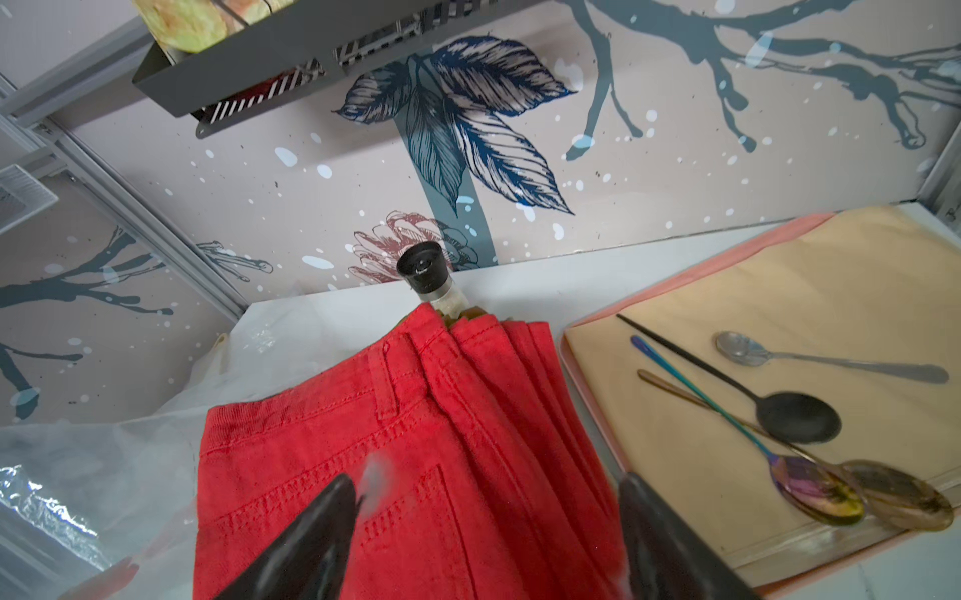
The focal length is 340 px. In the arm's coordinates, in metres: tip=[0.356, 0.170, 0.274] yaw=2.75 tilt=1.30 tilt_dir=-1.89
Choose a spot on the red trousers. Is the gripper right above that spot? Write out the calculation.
Red trousers: at (492, 519)
Where the gripper would land: (541, 571)
Offset right in the image ≈ -0.019 m
Offset up in the image ≈ 0.018 m
Image right, in the arm's axes = (cos(yaw), sin(yaw)) = (cos(2.75), sin(2.75)) = (-0.924, 0.382)
Image up, in the arm's axes = (-sin(yaw), cos(yaw)) = (-0.382, -0.924)
Move = offset right × image right + offset up × image up = -0.019 × (-0.924, 0.382) + 0.018 × (-0.382, -0.924) = (0.011, -0.024) m
Target = tip + move = (0.356, 0.170) + (0.011, -0.024) = (0.367, 0.146) m
Distance to move = √(0.011² + (-0.024)²) = 0.026 m
Lined up (within 0.02 m)? 0.026 ≥ 0.02, so no
